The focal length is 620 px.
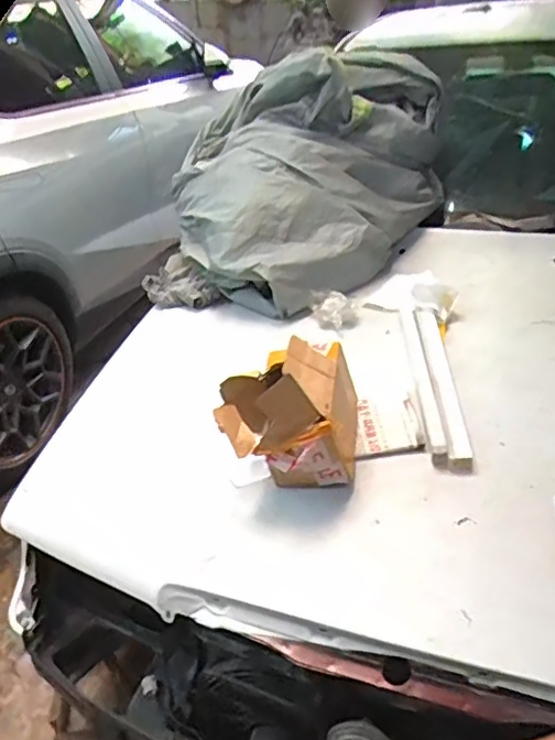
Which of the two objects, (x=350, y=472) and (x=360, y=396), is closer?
(x=350, y=472)

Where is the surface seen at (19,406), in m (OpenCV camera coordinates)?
(-0.971, 0.139, 2.317)

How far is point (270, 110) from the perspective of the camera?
1626 mm

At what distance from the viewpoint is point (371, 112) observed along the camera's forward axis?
5.276 ft

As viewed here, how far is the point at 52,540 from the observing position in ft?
3.49

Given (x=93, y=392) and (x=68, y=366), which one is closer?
(x=93, y=392)

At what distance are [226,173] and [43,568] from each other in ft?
3.20

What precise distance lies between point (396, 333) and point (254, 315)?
13.38 inches

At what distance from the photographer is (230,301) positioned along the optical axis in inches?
59.08

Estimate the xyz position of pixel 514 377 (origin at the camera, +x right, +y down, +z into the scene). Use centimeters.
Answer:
(43.8, 1.3, 115.5)

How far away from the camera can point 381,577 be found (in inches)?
32.78

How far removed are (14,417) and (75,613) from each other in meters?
1.18

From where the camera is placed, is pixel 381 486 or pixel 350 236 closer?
pixel 381 486

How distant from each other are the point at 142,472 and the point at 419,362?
54.1 centimetres

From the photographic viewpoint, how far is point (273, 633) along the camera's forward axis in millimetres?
833

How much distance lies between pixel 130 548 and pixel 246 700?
0.29 meters

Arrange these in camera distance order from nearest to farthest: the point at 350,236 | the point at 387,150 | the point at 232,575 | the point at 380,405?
the point at 232,575
the point at 380,405
the point at 350,236
the point at 387,150

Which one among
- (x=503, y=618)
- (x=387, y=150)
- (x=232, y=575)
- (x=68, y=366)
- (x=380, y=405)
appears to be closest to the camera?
(x=503, y=618)

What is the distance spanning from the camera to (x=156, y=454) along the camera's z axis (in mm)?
1112

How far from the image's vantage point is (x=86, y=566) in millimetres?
1005

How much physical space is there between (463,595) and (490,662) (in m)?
0.08

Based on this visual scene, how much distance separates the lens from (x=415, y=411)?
3.480 ft

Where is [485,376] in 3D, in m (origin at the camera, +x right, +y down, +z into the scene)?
(0.388, 0.011, 1.169)
